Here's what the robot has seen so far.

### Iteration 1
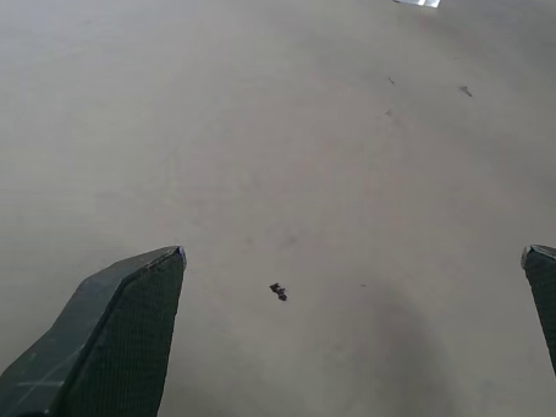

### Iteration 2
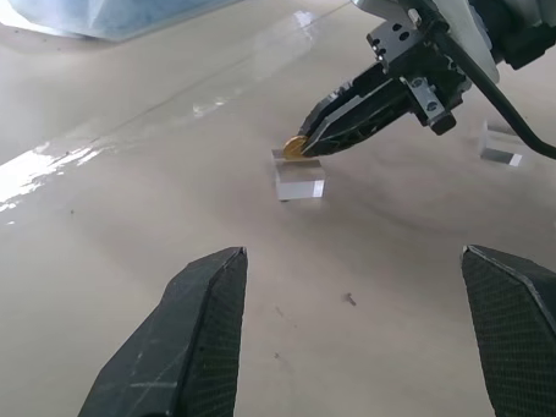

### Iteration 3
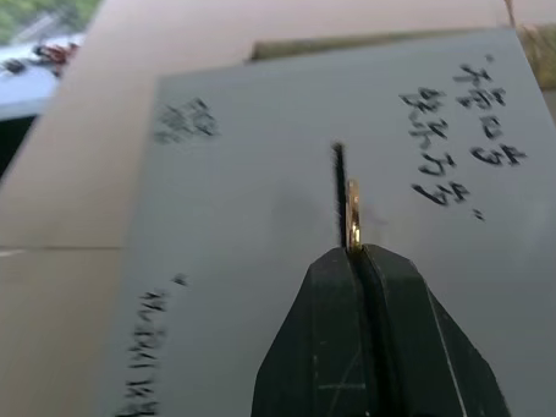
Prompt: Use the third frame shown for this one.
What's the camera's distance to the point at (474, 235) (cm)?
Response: 11.8 centimetres

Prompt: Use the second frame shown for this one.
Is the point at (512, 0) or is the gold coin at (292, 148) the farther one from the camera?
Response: the gold coin at (292, 148)

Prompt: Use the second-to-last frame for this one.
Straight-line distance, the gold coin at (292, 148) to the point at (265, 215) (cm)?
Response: 4.7 centimetres

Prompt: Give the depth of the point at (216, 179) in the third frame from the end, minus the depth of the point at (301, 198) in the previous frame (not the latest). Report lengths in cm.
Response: -14.7 centimetres

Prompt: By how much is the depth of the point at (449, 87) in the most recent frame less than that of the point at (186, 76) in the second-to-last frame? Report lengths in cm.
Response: 27.0 centimetres

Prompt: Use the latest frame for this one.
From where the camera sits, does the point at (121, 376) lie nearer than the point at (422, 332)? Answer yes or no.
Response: no

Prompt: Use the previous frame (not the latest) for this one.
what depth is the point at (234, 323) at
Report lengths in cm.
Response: 8.6 centimetres

